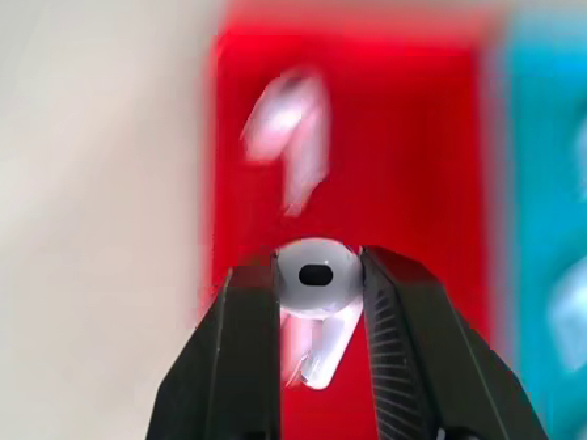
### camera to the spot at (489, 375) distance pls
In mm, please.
65 millimetres

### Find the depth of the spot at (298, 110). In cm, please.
18.2 centimetres

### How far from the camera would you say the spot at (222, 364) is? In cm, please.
6.4 centimetres

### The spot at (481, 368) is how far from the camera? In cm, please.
6.6 centimetres

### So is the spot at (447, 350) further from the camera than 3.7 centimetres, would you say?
Yes

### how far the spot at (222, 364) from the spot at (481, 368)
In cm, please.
3.3 centimetres

